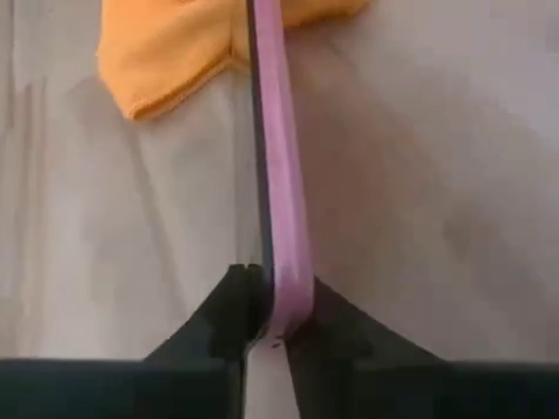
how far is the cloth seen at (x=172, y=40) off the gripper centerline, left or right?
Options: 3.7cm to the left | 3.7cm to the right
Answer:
3.7cm to the left
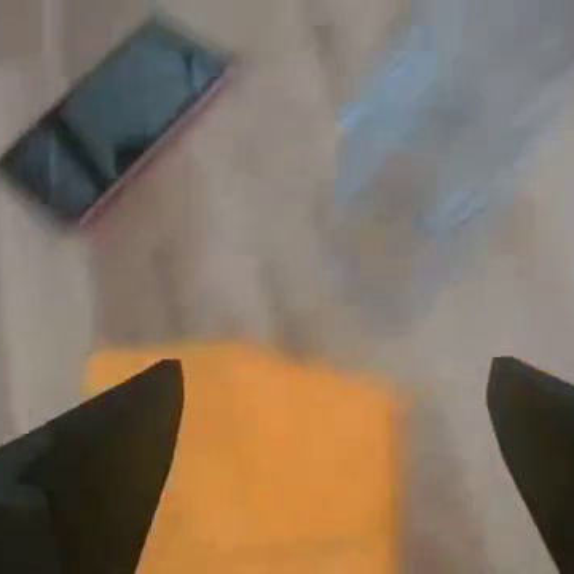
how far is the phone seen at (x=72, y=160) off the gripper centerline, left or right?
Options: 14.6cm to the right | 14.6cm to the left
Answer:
14.6cm to the left
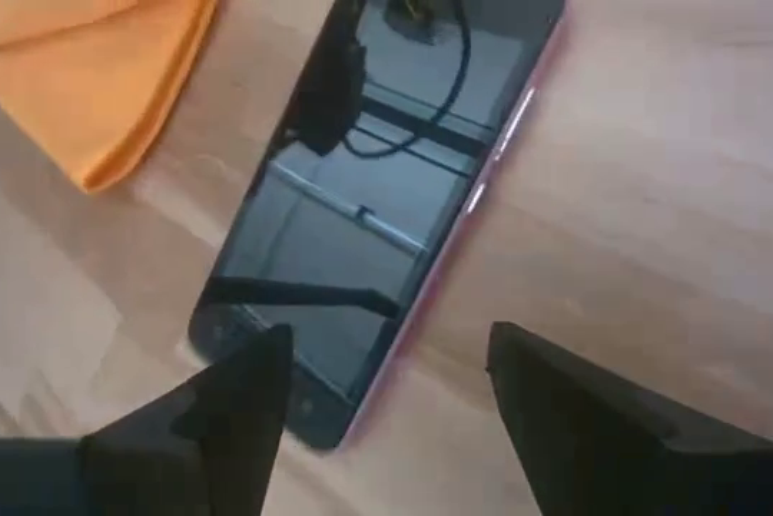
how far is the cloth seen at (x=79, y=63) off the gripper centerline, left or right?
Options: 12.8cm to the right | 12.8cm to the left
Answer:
12.8cm to the left
